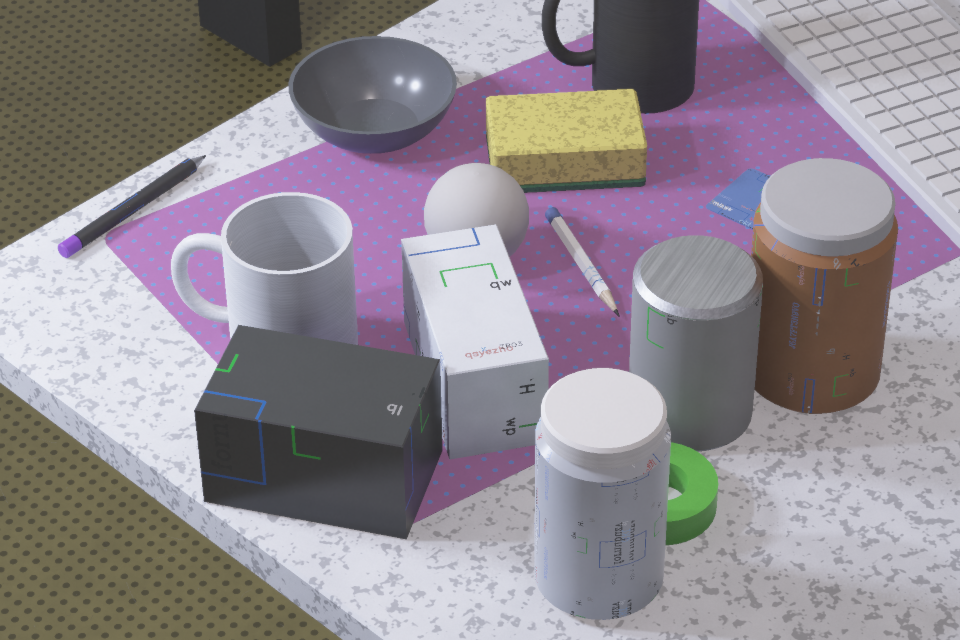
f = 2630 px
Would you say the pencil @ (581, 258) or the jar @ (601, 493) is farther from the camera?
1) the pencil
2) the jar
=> 1
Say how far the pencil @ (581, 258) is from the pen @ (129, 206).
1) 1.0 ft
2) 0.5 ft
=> 1
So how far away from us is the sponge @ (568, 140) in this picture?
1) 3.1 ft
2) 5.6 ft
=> 2
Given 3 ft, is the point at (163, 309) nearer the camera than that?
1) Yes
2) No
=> 2
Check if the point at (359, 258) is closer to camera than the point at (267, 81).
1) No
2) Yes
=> 2
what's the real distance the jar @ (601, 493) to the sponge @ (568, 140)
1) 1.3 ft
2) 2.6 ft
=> 1
